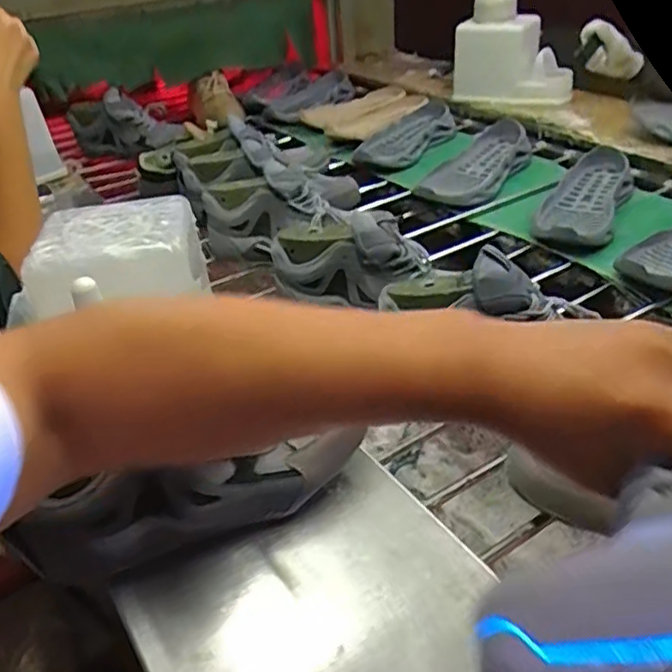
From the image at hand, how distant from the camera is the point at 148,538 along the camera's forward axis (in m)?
0.49

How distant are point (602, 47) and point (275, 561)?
1.27 m

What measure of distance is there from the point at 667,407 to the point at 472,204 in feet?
2.84

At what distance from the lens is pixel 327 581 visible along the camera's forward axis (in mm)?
474

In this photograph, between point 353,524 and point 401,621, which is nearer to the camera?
point 401,621

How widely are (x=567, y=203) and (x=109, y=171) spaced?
2.979 ft

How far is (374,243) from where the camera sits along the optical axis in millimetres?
730

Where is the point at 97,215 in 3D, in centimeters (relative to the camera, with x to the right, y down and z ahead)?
(-25.0, -12.6, 66.1)

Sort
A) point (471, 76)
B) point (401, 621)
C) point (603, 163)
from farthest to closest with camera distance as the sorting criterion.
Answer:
point (471, 76) > point (603, 163) > point (401, 621)

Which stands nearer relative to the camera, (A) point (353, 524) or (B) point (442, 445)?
(A) point (353, 524)

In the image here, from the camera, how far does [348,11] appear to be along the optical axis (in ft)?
6.07

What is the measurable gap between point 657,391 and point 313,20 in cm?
178.0

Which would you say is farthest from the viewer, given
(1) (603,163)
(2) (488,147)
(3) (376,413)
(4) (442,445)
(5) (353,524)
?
(2) (488,147)

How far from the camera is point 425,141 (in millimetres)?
1307

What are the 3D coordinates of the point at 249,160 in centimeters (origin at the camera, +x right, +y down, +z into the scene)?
(-14.0, -28.2, 101.7)

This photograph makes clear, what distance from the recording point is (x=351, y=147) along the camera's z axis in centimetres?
136.7

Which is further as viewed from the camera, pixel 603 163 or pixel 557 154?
pixel 557 154

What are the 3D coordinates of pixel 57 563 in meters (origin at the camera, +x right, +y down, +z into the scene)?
(-0.204, 0.167, 0.464)

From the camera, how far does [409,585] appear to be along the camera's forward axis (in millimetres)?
465

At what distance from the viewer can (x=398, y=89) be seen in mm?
1532

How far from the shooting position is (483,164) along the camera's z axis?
3.774ft

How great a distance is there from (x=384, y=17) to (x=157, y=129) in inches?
35.56

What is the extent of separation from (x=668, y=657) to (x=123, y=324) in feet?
0.86
